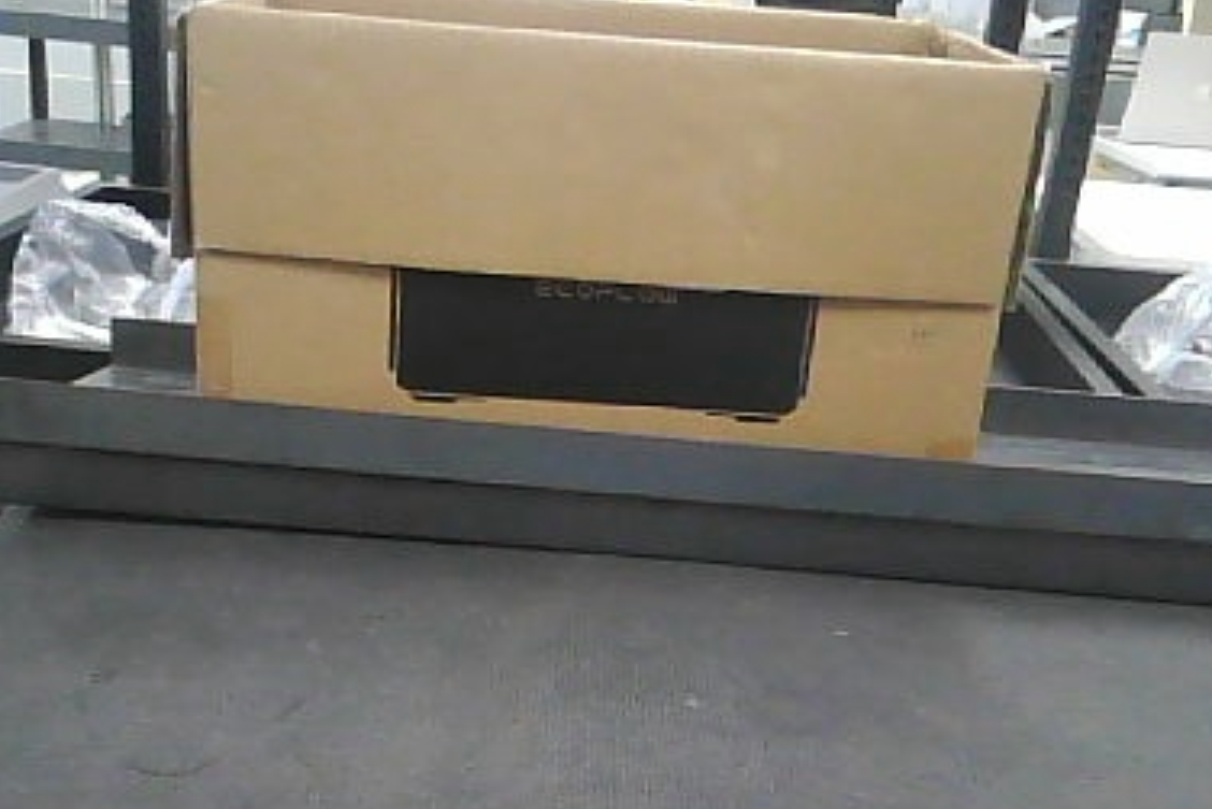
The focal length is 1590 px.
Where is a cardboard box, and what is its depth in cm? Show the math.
Position in the image: (617, 217)
Edges: (189, 184), (1015, 245)
Size in the image = √((1015 - 189)² + (245 - 184)²) = 828 px
Physical size ≈ 45.4 cm
Distance from the camera = focal length · physical size / size in the image = 1590 · 45.4 / 828 = 87.2 cm
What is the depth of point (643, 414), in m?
0.930
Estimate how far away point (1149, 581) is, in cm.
94.0
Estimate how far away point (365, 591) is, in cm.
88.5
